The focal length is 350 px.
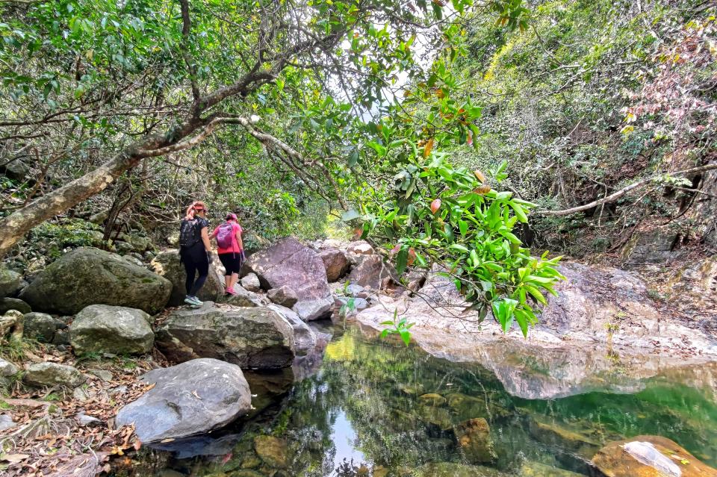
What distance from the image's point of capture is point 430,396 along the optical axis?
17.5 feet

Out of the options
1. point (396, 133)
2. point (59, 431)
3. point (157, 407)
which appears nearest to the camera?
point (396, 133)

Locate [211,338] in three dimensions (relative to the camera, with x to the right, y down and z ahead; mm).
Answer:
(-2334, 1592, 5527)

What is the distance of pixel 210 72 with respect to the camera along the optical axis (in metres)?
4.34

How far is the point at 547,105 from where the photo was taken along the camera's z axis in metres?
9.93

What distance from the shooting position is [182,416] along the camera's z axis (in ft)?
12.5

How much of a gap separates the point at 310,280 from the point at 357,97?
859 cm

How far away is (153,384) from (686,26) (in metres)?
8.42

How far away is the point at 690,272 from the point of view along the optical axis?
8.55 meters

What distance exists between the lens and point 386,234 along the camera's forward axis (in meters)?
2.02

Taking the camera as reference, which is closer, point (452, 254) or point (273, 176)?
point (452, 254)

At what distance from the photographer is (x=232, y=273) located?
7.05 metres

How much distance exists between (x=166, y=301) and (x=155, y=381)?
1793mm

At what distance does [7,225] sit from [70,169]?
3757mm

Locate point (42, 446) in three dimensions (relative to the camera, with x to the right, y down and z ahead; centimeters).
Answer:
(-272, 179, 299)

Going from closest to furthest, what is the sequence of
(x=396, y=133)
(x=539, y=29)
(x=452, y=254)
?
(x=452, y=254)
(x=396, y=133)
(x=539, y=29)

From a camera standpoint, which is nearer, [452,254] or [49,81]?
[452,254]

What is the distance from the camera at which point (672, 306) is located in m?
8.17

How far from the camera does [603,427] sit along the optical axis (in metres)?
4.54

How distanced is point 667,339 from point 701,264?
2505 millimetres

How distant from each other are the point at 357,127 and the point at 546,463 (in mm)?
4076

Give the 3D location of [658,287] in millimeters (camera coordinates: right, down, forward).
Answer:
(7684, 1244, 8906)

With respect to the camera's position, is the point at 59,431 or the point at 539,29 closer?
the point at 59,431
